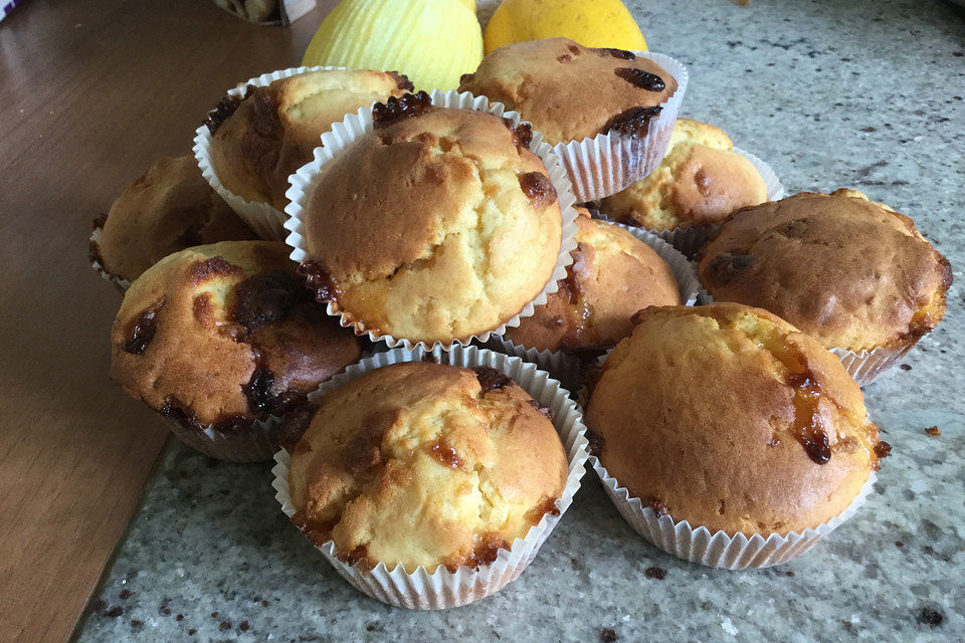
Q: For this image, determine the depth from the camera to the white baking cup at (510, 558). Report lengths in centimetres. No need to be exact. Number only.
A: 25
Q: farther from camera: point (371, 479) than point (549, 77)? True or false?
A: False
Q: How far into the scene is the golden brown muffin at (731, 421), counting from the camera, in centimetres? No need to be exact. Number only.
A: 26
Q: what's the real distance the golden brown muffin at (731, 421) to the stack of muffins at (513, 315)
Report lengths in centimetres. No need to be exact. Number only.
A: 6
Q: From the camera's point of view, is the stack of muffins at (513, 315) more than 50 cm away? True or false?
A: False
